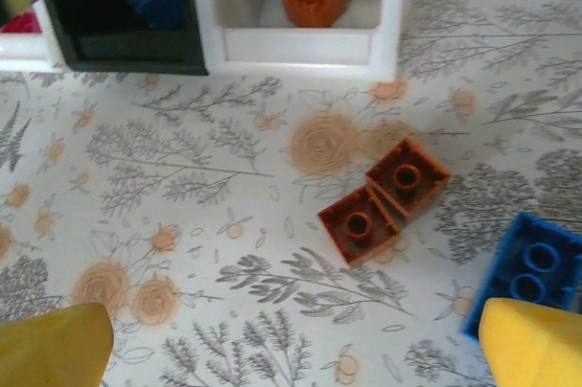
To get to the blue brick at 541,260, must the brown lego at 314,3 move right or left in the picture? right
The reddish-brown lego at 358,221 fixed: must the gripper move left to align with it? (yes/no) No
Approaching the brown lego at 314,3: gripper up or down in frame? up
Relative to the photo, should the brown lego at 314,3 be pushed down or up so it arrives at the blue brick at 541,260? down
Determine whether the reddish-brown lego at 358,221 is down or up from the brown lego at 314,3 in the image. down
